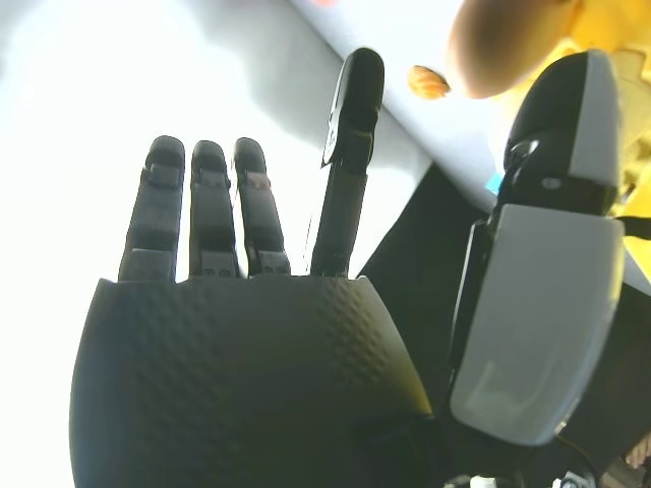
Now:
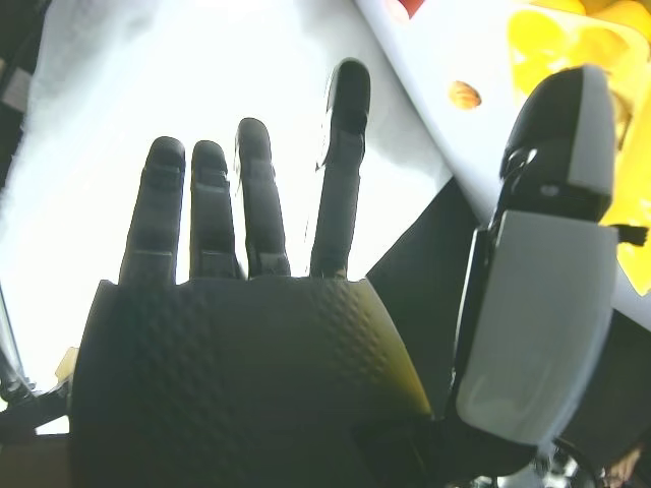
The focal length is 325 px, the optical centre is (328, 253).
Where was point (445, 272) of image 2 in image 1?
[440, 264]
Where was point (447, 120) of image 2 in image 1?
[414, 109]
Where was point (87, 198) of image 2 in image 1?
out of view
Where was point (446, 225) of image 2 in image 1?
[434, 215]
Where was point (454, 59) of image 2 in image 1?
[405, 40]
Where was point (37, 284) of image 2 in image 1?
out of view
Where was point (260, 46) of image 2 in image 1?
[158, 61]
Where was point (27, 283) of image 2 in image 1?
out of view
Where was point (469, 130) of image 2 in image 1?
[441, 119]
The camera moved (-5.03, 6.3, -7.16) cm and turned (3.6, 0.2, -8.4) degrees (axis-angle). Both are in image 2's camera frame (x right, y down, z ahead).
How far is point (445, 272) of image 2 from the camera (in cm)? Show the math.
Same point in image 1: (440, 264)
Lens distortion: small
Without the rotation = (440, 264) rotated by (-3.6, -0.2, 8.4) degrees = (435, 301)
Disparity in y = 301 − 272 = 29 px
Pixels from centre = 301 − 253 = 48 px
Depth = (focal length × move down − pixels from centre × move ahead) ÷ disparity = (325 × 6.3 − 48 × (-7.16)) ÷ 29 = (2047.5 − (-343.68)) ÷ 29 = 2391.18 ÷ 29 = 82.5 cm
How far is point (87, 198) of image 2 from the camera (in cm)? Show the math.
Same point in image 1: out of view, so can't triangulate
Depth ≈ 34.1 cm
